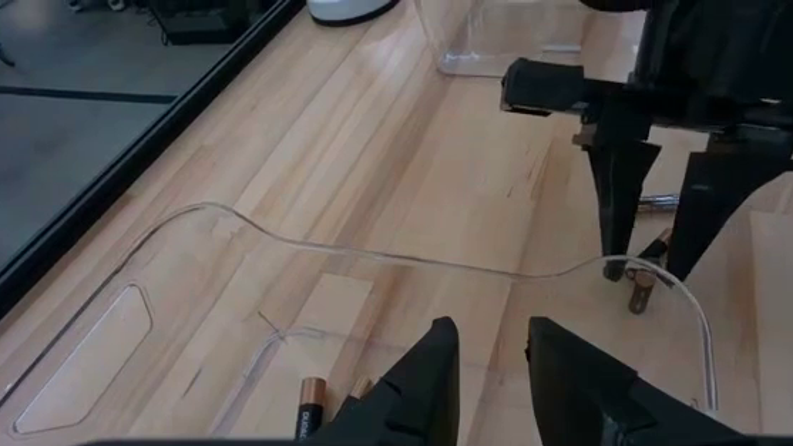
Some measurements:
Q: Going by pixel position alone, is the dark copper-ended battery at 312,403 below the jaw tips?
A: Yes.
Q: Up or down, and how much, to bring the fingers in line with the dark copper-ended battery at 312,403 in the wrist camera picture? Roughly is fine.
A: Offset is 107 mm down.
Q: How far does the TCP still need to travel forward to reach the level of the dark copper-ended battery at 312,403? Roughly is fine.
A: About 117 mm.
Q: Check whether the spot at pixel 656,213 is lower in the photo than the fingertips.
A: No.
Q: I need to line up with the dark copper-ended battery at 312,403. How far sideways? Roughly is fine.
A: About 83 mm to the left, I think.
